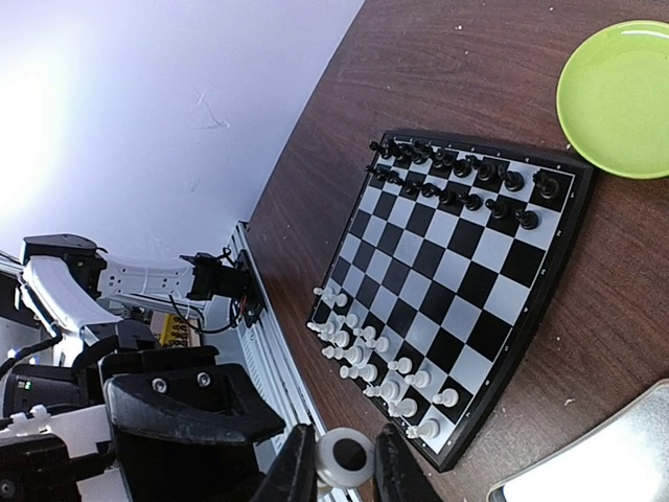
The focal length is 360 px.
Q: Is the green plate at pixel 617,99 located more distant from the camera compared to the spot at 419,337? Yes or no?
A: No
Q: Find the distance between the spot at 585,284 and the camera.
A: Approximately 0.220 metres.
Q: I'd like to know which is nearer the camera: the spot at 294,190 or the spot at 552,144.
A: The spot at 552,144 is closer.
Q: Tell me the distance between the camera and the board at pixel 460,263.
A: Approximately 0.302 metres.
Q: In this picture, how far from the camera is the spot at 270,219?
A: Its depth is about 0.715 metres.
